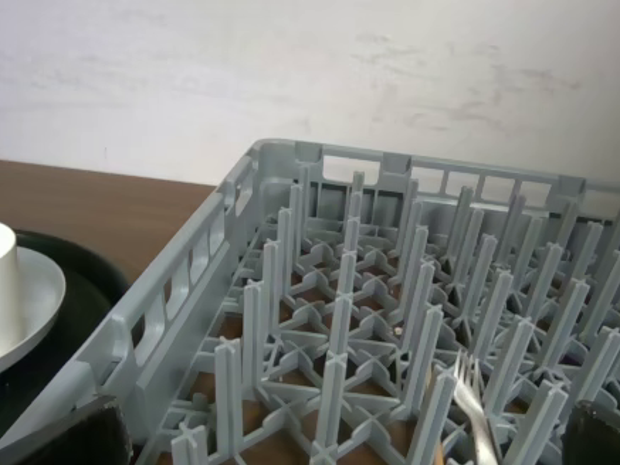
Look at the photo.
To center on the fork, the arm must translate right.
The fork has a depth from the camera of 30.5 cm.
